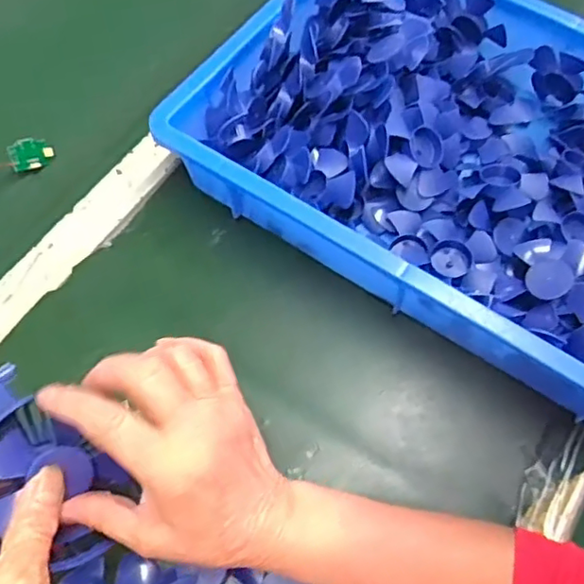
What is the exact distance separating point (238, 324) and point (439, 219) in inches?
6.96

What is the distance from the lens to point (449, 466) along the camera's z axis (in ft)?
1.298

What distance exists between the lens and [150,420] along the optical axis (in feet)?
0.970

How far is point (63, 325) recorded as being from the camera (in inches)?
18.04

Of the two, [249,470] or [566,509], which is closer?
[249,470]

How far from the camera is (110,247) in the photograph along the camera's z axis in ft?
1.598

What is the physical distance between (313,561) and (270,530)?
0.097ft

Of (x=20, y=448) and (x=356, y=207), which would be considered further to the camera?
(x=356, y=207)

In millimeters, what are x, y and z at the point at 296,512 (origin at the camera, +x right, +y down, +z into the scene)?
(3, 121, 322)

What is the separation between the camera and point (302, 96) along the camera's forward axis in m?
0.472

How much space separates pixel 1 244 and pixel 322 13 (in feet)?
1.124

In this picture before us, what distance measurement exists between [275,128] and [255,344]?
0.554 feet

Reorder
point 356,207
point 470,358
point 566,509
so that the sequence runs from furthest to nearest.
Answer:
point 356,207
point 470,358
point 566,509

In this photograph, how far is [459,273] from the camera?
435mm

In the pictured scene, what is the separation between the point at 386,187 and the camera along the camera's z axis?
47.1cm

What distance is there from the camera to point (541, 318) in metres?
0.389

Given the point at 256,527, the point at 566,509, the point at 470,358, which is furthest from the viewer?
the point at 470,358

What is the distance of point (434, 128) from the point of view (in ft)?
1.529

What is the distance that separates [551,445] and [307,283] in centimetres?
21.5

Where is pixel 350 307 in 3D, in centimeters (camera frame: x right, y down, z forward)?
(4.6, 1.2, 45.3)

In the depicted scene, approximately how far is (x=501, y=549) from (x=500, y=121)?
35.4cm

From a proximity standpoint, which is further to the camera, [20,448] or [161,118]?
[161,118]

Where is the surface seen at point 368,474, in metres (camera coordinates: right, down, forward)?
(0.053, 0.127, 0.403)
